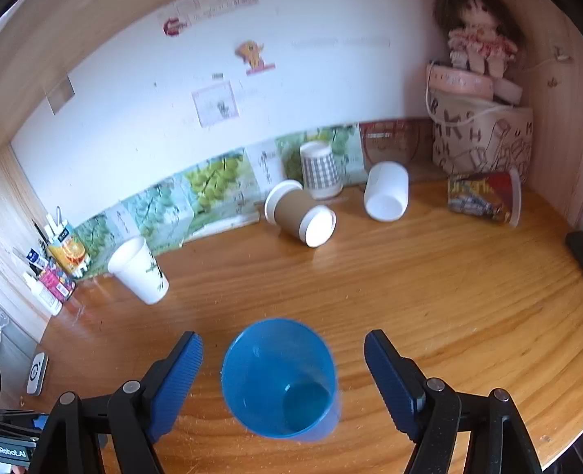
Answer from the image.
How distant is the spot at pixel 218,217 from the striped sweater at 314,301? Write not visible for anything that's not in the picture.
not visible
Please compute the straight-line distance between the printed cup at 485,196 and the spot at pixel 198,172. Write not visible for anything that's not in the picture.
19.4 inches.
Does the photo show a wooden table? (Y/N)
Y.
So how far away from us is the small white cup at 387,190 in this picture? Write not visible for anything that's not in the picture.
12.6 inches.
